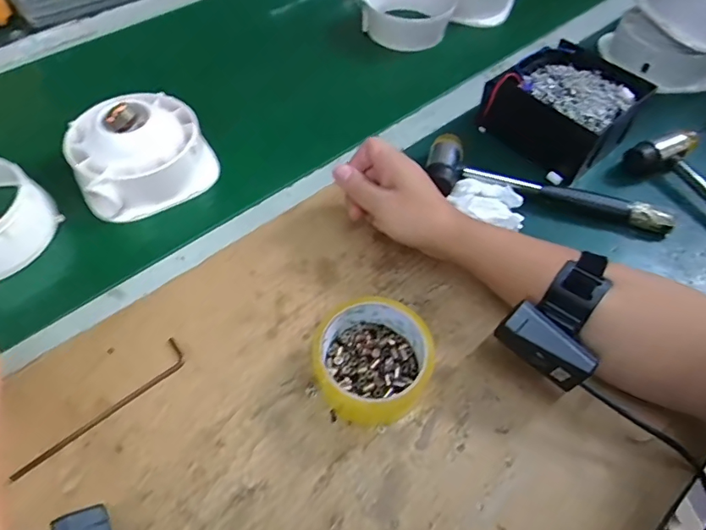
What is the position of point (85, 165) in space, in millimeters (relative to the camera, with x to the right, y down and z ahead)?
(-264, -98, 470)

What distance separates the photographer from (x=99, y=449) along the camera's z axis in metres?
0.350

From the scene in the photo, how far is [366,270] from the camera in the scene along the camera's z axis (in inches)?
17.63

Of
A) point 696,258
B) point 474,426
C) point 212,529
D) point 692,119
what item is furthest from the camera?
point 692,119

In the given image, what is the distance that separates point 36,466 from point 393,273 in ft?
1.032

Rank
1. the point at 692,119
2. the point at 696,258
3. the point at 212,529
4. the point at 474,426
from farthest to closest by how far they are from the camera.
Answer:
the point at 692,119, the point at 696,258, the point at 474,426, the point at 212,529

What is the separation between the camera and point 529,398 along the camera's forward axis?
0.384 metres

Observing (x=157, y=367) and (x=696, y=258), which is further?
(x=696, y=258)

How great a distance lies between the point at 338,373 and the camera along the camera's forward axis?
0.382 metres

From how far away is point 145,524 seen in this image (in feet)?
1.073

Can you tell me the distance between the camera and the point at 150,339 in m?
0.398

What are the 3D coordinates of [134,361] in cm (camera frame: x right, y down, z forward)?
(-17.8, 7.8, 38.7)

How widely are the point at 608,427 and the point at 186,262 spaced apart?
0.385 metres

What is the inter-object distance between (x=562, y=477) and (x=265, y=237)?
0.323m

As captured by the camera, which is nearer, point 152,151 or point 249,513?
point 249,513

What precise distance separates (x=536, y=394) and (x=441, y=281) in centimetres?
12.5

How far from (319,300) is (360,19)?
47.3cm

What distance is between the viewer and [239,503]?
336 millimetres

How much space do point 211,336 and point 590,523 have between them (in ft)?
1.047

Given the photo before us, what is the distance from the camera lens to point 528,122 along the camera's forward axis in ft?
1.733

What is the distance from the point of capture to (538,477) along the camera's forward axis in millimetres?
351

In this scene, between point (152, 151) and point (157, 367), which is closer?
point (157, 367)

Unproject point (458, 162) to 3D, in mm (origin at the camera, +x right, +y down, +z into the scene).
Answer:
(113, -110, 509)
